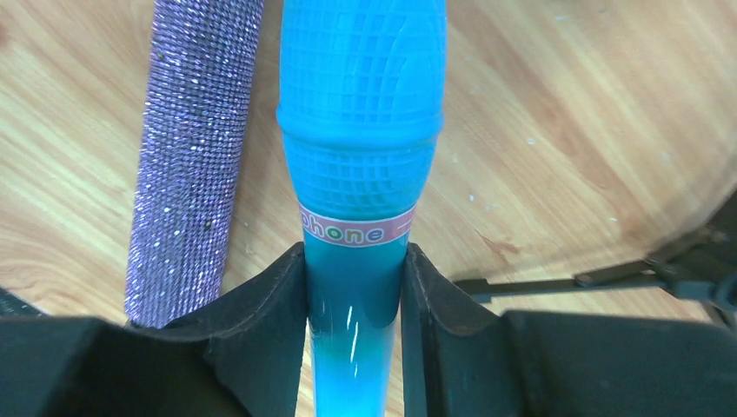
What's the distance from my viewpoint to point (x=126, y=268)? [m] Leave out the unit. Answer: 0.200
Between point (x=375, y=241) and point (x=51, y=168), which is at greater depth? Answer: point (x=51, y=168)
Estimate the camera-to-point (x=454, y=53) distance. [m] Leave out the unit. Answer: 0.173
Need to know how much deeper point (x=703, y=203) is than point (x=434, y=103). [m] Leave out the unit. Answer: 0.117
